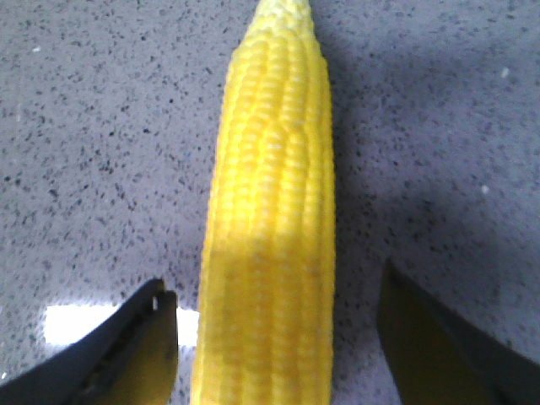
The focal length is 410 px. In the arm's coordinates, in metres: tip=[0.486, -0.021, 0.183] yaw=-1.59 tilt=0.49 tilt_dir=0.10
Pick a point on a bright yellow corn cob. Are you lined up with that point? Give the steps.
Bright yellow corn cob: at (267, 297)
Spot straight below the gripper: (281, 297)
Gap right in the picture: about -0.004 m
Gap up in the picture: about 0.001 m
Picture right, in the arm's axes = (cos(yaw), sin(yaw)) = (cos(-1.59), sin(-1.59)) = (-0.019, -1.000)
Picture up, in the arm's axes = (-sin(yaw), cos(yaw)) = (1.000, -0.019)
Move = gap right * picture right + gap up * picture up = -0.004 * (-0.019, -1.000) + 0.001 * (1.000, -0.019) = (0.001, 0.004) m
Target = tip + move = (0.486, -0.021) + (0.001, 0.004) = (0.487, -0.017) m
Distance to move = sqrt(0.001^2 + 0.004^2) = 0.004 m
Lined up (within 0.02 m)? 0.004 < 0.02, so yes
